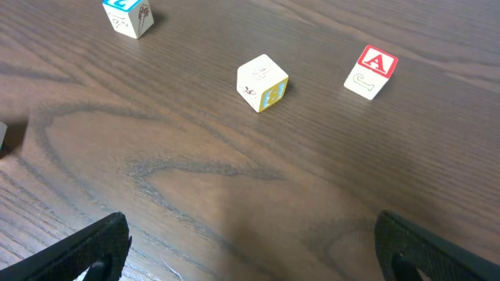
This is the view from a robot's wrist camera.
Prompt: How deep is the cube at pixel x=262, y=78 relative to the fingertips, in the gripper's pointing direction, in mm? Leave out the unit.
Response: 132

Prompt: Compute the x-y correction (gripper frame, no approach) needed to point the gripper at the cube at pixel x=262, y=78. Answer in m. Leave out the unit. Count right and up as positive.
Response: [0.011, 0.031]

